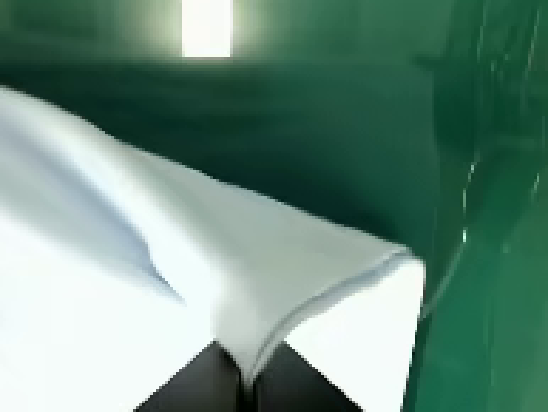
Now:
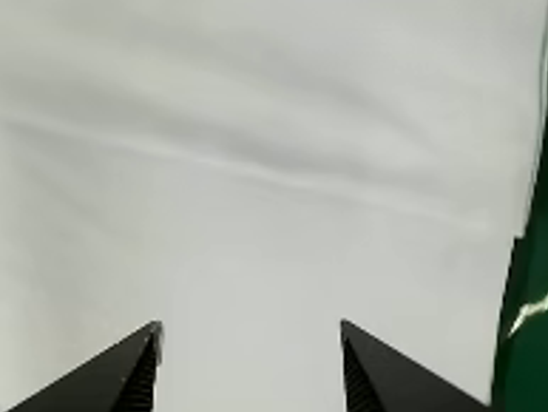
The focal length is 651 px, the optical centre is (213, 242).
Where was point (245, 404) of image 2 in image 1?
out of view
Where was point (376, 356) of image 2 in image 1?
on the gripper
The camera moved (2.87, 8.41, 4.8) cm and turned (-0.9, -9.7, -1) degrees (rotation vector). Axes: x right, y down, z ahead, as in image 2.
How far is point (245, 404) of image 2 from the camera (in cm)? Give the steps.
Match in image 1: out of view, so can't triangulate
Depth by eye ~ 36.7 cm
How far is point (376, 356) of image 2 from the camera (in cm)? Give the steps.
Match in image 1: it moves with the camera, so can't triangulate
Depth by eye ~ 13.9 cm
